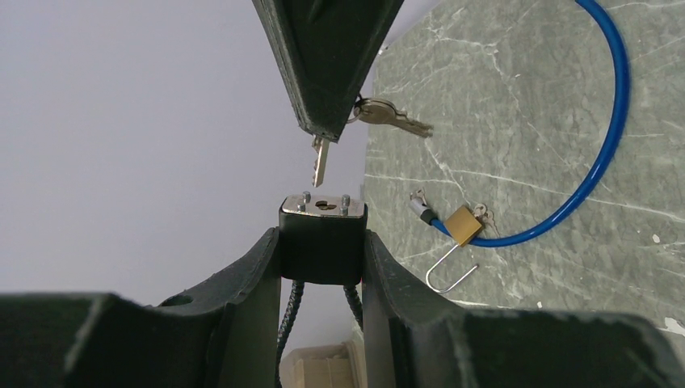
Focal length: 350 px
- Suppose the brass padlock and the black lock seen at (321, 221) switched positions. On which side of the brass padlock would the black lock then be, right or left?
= right
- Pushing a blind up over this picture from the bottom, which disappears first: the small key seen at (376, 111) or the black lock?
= the black lock
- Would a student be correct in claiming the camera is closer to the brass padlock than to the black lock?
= no
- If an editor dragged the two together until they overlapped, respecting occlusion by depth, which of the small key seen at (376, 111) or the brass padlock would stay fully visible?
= the small key
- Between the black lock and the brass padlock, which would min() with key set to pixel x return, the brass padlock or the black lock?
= the black lock
